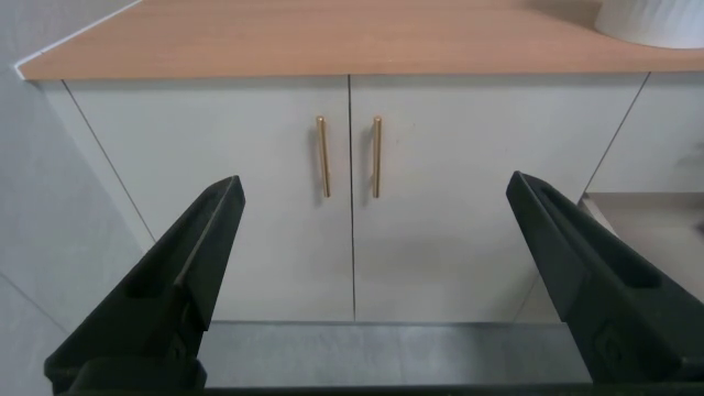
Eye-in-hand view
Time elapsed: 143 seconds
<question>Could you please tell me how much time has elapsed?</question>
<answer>143 seconds</answer>
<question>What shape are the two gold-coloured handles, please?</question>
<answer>Thin, straight bars</answer>
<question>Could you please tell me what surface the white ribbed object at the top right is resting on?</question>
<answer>A wood-coloured countertop</answer>
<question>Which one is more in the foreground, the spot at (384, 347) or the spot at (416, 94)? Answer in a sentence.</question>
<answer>The closer one is the spot at (416, 94).</answer>
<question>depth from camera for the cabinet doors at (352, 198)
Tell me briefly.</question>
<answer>0.615 meters or so.</answer>
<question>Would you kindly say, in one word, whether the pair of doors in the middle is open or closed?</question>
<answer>Closed</answer>
